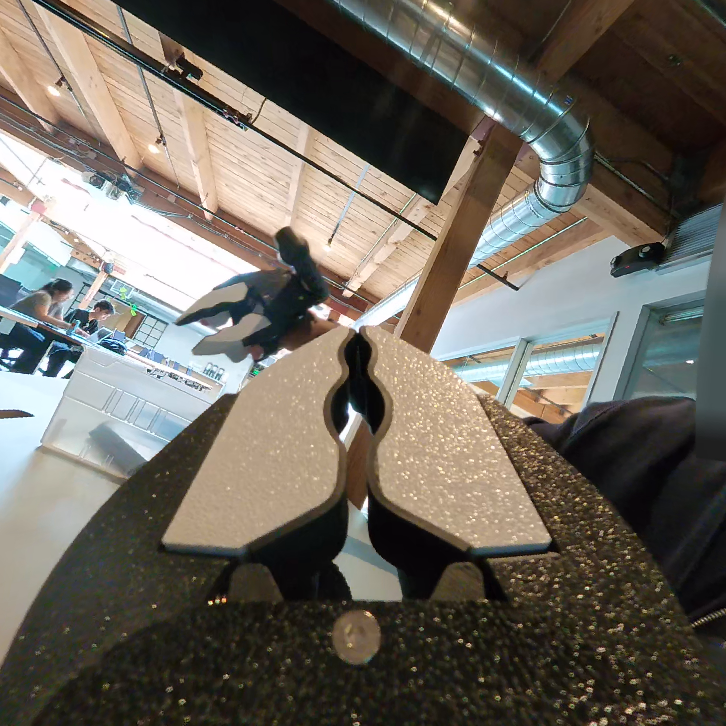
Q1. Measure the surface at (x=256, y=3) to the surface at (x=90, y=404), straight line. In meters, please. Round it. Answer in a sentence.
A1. The segment joining the surface at (x=256, y=3) and the surface at (x=90, y=404) has a length of 2.64 meters.

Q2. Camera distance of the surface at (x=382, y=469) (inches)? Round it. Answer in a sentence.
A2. From the viewpoint of this photo, the surface at (x=382, y=469) is 3 inches away.

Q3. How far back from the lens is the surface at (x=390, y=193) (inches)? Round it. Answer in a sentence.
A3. The surface at (x=390, y=193) appears at a camera distance of 168 inches.

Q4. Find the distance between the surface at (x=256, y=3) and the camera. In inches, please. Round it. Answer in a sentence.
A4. The distance from the camera to the surface at (x=256, y=3) is 85 inches.

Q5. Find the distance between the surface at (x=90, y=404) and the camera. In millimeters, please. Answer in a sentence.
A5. The surface at (x=90, y=404) lies at roughly 397 millimeters from the camera.

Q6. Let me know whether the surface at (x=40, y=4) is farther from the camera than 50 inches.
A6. Yes

